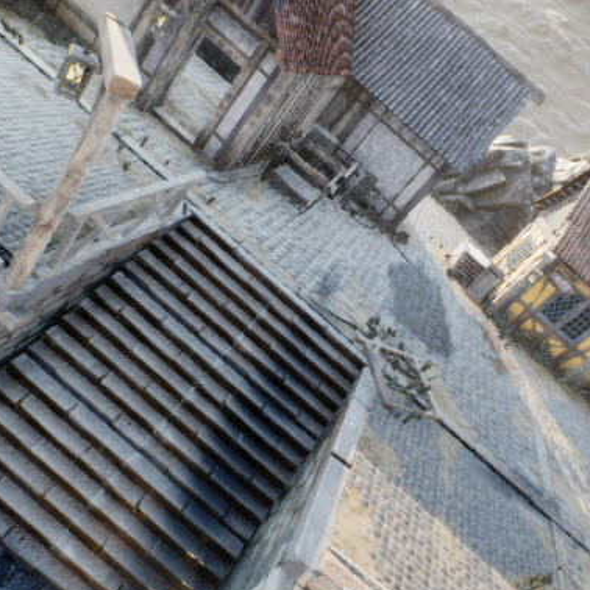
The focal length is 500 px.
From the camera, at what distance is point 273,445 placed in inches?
344

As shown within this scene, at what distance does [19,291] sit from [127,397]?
283cm

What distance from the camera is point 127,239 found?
7.70 metres

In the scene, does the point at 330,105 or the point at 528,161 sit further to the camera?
the point at 528,161

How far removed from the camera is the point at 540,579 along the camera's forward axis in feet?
26.8

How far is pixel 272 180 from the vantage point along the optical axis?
40.5 ft

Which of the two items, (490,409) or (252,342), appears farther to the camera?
(490,409)

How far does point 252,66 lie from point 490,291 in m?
11.3

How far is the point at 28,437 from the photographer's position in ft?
26.0

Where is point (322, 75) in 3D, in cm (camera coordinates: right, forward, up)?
(69, 1166, 538)

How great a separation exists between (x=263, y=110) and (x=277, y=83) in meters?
0.64

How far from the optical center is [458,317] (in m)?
14.3

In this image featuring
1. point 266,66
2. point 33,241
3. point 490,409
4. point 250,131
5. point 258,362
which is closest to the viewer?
point 33,241

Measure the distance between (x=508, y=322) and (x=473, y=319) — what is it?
1793 mm

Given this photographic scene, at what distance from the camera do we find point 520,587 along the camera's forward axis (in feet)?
26.4

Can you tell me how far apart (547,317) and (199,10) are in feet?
44.1

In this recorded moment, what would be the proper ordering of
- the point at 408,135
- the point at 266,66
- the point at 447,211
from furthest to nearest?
the point at 447,211
the point at 408,135
the point at 266,66

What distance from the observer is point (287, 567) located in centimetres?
617

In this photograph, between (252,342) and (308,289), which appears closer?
(252,342)

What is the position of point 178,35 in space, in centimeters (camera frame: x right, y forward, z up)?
(-238, 1006, 540)

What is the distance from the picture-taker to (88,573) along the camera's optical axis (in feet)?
25.1

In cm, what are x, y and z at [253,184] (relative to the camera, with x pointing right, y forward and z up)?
(-96, 1200, 270)

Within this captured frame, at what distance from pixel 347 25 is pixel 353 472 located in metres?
11.5
